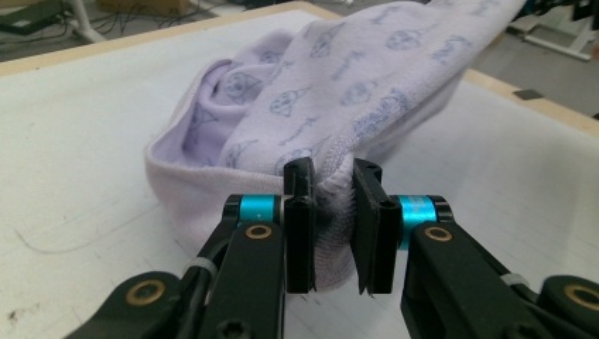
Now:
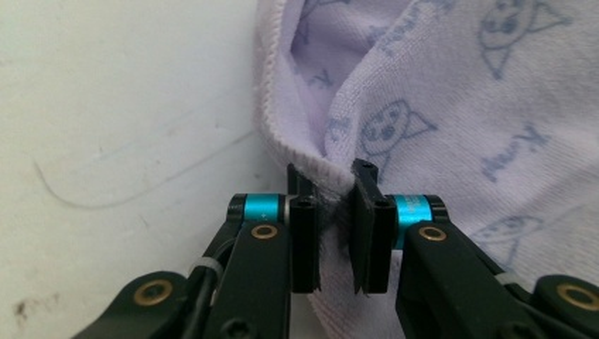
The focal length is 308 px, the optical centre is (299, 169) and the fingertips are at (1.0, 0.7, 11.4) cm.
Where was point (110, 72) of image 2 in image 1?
[69, 170]
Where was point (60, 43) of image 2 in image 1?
[30, 153]
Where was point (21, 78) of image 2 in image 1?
[1, 178]
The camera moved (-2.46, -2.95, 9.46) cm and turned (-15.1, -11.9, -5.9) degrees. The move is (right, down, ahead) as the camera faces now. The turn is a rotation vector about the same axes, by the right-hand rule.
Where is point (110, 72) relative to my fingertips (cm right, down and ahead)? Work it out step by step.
Same point in image 1: (69, 170)
Lens distortion: small
With the camera's turn undone = (69, 170) rotated by (15.1, 11.9, 5.9) degrees = (154, 73)
Parallax in x = 154 - 110 = 44 px
Pixels from centre = 154 - 299 = -145 px
Depth = (focal length × move right - pixels from centre × move ahead) / parallax = (308 × (-2.46) - (-145) × 9.46) / 44 = (-757.68 - (-1371.7)) / 44 = 614.02 / 44 = 14.0 cm
Right of the camera = (x - centre x) × depth / focal length = (110 - 299) × 14.0 / 308 = -8.6 cm
Down from the camera = (y - centre y) × depth / focal length = (72 - 169) × 14.0 / 308 = -4.4 cm
From the fingertips = (right, down, depth) - fingertips = (-8.6, -4.4, 14.0) - (1.0, 0.7, 11.4) = (-9.6, -5.1, 2.6) cm
Between the fingers? no
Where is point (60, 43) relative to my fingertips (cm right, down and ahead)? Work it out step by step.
Same point in image 1: (30, 153)
Lens distortion: small
With the camera's turn undone = (30, 153) rotated by (15.1, 11.9, 5.9) degrees = (122, 54)
Parallax in x = 122 - 60 = 62 px
Pixels from centre = 122 - 299 = -177 px
Depth = (focal length × move right - pixels from centre × move ahead) / parallax = (308 × (-2.46) - (-177) × 9.46) / 62 = (-757.68 - (-1674.42)) / 62 = 916.74 / 62 = 14.8 cm
Right of the camera ≈ -11.7 cm
Down from the camera ≈ -6.1 cm
From the fingertips = (right, down, depth) - fingertips = (-11.7, -6.1, 14.8) - (1.0, 0.7, 11.4) = (-12.7, -6.8, 3.4) cm
Between the fingers? no
